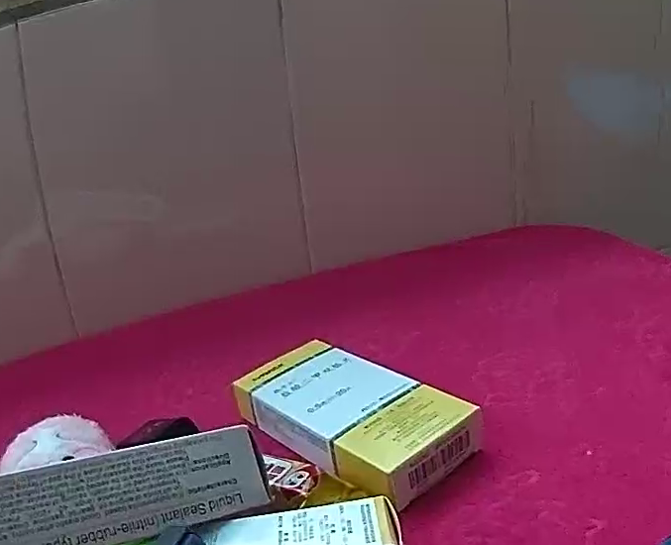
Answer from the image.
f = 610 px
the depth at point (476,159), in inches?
~20.3 in

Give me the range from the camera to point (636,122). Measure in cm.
~56.0 cm

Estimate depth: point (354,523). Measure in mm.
~173 mm

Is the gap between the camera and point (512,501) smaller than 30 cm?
Yes

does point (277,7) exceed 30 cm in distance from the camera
Yes

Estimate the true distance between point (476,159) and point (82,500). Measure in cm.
~43.6 cm

